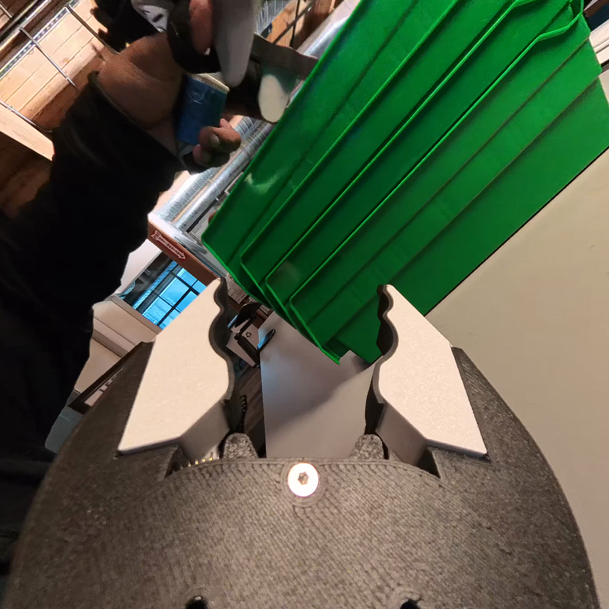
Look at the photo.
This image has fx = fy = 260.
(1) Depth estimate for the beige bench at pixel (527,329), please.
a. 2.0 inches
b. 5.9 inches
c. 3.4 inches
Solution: b
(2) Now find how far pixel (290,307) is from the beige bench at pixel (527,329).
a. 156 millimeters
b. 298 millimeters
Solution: a
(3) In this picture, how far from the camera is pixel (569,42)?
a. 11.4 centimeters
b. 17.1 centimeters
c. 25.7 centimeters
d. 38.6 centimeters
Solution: b
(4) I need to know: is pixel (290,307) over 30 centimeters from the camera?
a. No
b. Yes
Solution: a
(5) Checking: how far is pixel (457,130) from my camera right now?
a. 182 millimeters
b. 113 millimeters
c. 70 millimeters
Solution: a
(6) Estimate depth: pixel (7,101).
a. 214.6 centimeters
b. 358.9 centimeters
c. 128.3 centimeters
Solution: a
